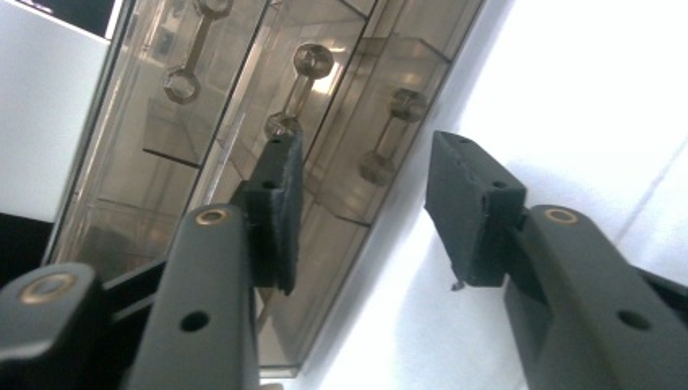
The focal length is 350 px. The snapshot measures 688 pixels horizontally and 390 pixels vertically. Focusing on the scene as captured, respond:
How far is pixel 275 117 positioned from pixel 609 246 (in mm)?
98

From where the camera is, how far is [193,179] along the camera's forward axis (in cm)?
11.8

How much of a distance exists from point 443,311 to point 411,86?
0.266ft

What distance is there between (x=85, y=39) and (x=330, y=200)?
963mm

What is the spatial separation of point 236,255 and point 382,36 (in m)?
0.097

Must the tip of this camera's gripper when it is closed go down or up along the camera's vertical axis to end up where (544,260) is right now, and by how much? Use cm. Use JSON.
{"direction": "down", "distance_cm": 1.7}

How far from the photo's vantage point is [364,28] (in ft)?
0.399

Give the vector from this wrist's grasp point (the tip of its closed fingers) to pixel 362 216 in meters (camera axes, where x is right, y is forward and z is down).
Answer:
(0.003, 0.039, 0.014)

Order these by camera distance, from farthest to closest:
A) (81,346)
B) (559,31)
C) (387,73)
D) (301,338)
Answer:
1. (301,338)
2. (387,73)
3. (559,31)
4. (81,346)

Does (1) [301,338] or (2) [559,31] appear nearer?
(2) [559,31]

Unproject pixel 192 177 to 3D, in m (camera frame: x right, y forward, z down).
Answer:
(-0.051, 0.117, -0.006)

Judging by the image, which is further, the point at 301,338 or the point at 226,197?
the point at 301,338

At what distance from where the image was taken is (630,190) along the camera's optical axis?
0.266 feet

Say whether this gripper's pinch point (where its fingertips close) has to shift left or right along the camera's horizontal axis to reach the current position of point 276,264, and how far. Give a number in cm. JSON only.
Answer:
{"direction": "left", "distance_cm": 2.0}

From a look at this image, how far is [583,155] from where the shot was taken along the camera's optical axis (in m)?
0.091

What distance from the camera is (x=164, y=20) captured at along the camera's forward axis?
0.321ft

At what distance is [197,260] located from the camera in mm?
62

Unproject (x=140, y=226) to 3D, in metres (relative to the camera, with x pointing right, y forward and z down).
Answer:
(-0.067, 0.116, 0.010)

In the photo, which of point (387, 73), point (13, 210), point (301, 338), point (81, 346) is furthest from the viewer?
point (13, 210)

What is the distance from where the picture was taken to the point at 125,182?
10.9cm

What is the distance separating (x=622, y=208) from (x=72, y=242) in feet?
0.494

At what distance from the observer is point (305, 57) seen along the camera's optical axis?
116mm

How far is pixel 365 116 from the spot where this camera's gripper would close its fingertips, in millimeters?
36

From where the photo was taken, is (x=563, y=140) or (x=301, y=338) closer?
(x=563, y=140)

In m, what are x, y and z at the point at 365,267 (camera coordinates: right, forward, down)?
(0.009, 0.148, 0.030)

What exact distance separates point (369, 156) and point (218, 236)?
0.082 meters

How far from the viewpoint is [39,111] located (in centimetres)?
80.9
